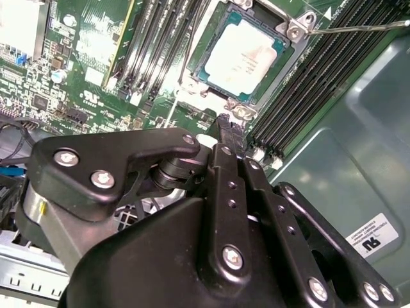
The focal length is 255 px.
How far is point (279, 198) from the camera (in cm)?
10.1
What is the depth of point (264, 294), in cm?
6.5
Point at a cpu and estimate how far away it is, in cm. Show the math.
Location: (240, 54)
Edges: (217, 86), (259, 28)
Size in pixels = √((259 - 217)² + (86 - 28)²) = 72 px
Actual size ≈ 5.0 cm
Depth = focal length × actual size / size in pixels = 255 × 5.0 / 72 = 17.7 cm
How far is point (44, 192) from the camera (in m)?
0.068
